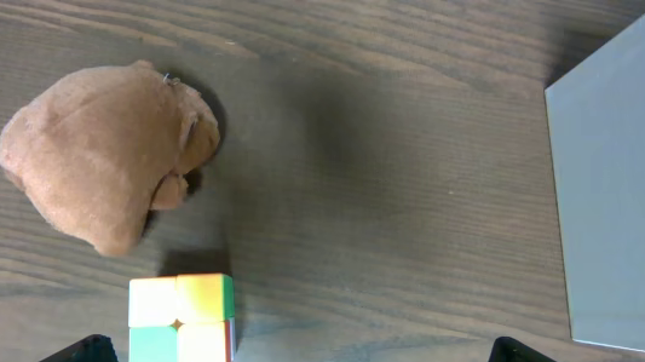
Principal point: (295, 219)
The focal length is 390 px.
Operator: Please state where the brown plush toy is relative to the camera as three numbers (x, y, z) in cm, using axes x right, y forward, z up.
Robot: (-9.2, 18.6, 3.5)
